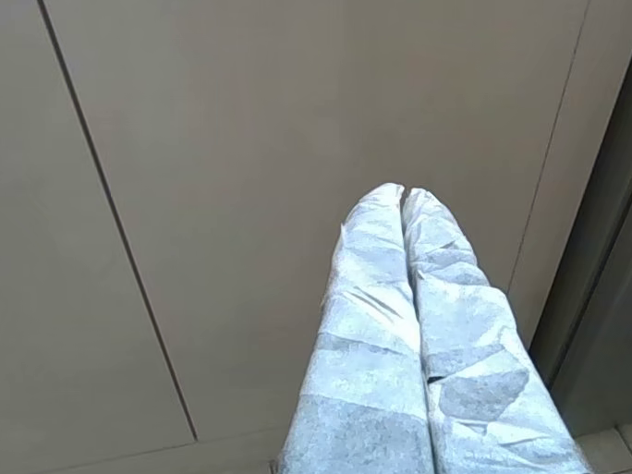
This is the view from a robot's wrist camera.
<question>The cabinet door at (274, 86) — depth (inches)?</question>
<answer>around 22.9 inches</answer>
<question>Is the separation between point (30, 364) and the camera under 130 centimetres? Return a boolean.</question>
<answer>true</answer>
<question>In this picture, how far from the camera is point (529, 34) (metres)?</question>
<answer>around 0.585 metres</answer>
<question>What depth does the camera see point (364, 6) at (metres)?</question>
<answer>around 0.541 metres</answer>
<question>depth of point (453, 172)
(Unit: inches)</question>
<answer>around 27.2 inches</answer>
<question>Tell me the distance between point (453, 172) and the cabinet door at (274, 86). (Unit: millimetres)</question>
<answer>around 237 millimetres</answer>
